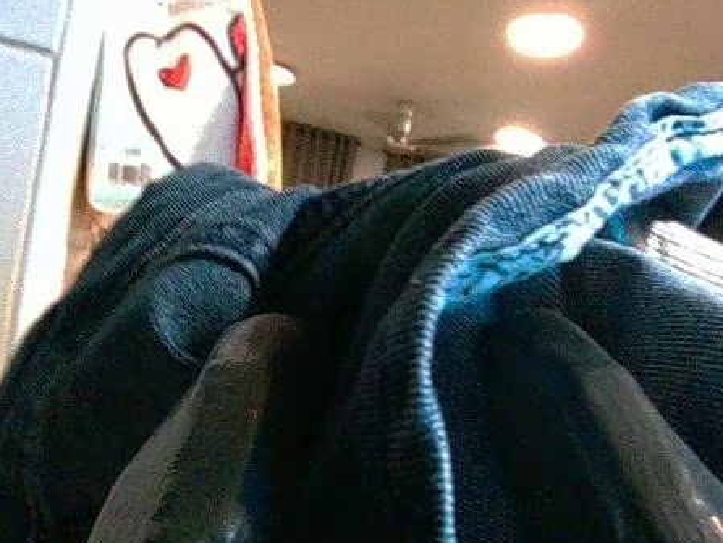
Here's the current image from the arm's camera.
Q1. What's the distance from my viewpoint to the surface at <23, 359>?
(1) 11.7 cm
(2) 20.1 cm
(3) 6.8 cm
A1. 1

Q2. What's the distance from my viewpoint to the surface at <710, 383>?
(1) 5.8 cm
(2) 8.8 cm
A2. 2

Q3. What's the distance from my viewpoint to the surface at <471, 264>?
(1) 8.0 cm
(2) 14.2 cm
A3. 1

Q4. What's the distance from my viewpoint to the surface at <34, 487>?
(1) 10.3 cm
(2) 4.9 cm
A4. 1

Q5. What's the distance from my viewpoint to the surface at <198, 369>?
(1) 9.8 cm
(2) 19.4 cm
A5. 1

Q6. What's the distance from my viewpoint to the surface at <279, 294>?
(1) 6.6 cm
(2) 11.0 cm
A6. 2

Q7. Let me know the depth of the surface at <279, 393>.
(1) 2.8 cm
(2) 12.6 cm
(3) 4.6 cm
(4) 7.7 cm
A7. 4

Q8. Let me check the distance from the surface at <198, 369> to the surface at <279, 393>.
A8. 2.6 cm.

